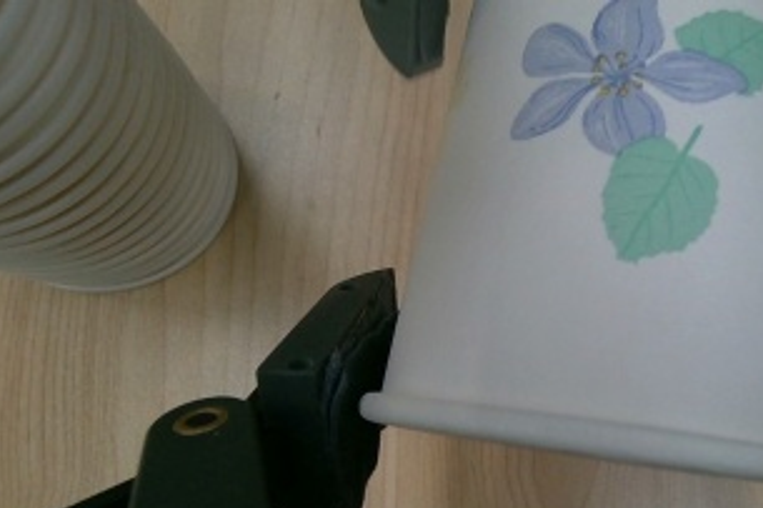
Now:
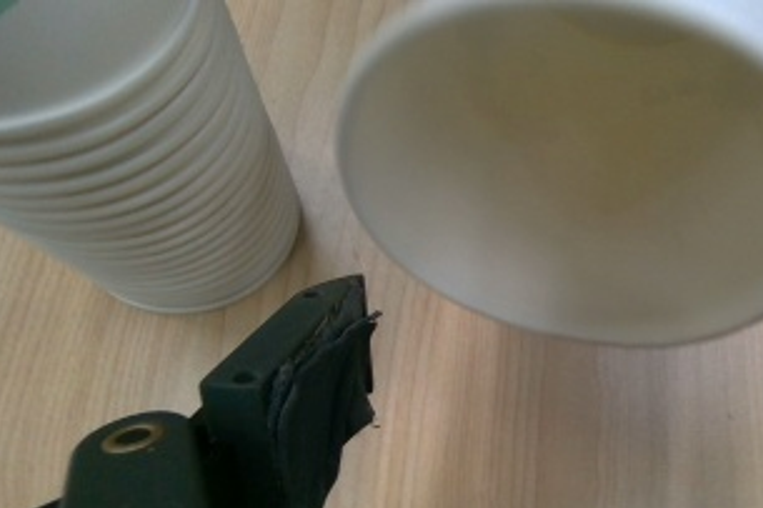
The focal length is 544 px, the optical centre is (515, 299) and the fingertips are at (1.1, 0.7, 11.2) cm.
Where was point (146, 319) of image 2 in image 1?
[73, 301]
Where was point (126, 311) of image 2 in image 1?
[49, 295]
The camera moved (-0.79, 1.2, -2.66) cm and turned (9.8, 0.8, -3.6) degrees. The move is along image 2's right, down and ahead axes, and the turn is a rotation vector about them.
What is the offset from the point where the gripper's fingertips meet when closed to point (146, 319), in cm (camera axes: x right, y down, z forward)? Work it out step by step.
In image 1: (73, 301)
Lens distortion: small
With the camera's turn undone = (73, 301) rotated by (-9.8, -0.8, 3.6) degrees = (53, 367)
Shift in x = 53 − 146 = -93 px
Pixels from centre = 53 − 515 = -462 px
Depth = (focal length × move right − pixels from centre × move ahead) / shift = (544 × (-0.79) − (-462) × (-2.66)) / (-93) = (-429.76 − 1228.92) / (-93) = -1658.68 / (-93) = 17.8 cm
Right of the camera = (x − centre x) × depth / focal length = (146 − 515) × 17.8 / 544 = -12.1 cm
Down from the camera = (y − centre y) × depth / focal length = (319 − 299) × 17.8 / 544 = 0.7 cm
Offset = (right, down, depth) − fingertips = (-12.1, 0.7, 17.8) − (1.1, 0.7, 11.2) = (-13.2, 0.0, 6.6) cm
Is that point where the fingertips would close? no
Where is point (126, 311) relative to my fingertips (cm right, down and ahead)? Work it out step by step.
In image 1: (49, 295)
Lens distortion: small
With the camera's turn undone = (49, 295) rotated by (-9.8, -0.8, 3.6) degrees = (30, 359)
Shift in x = 30 − 126 = -96 px
Pixels from centre = 30 − 515 = -485 px
Depth = (focal length × move right − pixels from centre × move ahead) / shift = (544 × (-0.79) − (-485) × (-2.66)) / (-96) = (-429.76 − 1290.1) / (-96) = -1719.86 / (-96) = 17.9 cm
Right of the camera ≈ -13.0 cm
Down from the camera ≈ 0.4 cm
Offset = (right, down, depth) − fingertips = (-13.0, 0.4, 17.9) − (1.1, 0.7, 11.2) = (-14.1, -0.3, 6.7) cm
Is that point where the fingertips would close? no
